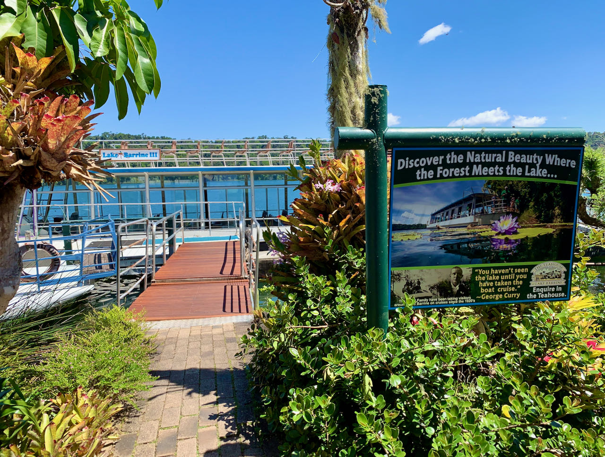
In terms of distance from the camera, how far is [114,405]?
2.28m

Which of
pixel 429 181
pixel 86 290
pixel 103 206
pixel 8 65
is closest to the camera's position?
pixel 8 65

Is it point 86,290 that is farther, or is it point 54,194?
point 54,194

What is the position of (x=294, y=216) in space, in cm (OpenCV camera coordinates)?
(-6, -8, 262)

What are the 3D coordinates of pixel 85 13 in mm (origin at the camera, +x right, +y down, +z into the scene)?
(-831, -823, 1408)

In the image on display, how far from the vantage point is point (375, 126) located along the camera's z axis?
1.69m

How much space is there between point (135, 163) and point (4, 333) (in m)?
17.1

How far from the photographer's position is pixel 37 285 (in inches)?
226

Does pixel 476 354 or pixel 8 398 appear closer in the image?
pixel 476 354

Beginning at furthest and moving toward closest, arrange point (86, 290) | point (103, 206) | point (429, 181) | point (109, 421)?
point (103, 206), point (86, 290), point (109, 421), point (429, 181)

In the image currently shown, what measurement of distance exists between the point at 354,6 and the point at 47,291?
18.4 feet

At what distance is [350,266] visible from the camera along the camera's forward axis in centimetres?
233

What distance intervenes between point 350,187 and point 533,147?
3.56 feet

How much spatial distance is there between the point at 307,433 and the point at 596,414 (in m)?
1.25

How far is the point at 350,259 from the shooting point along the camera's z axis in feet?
7.44

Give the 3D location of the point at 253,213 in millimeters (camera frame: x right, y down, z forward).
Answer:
(-1188, -370, 8859)

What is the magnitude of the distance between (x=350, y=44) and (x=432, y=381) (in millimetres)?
5463

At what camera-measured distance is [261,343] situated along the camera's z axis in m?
2.23

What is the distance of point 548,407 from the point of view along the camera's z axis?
1299 millimetres

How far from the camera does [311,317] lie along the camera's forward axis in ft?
6.79

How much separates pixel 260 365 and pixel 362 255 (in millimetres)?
1068

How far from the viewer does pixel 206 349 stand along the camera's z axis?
3479 millimetres

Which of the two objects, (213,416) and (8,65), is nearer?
(8,65)
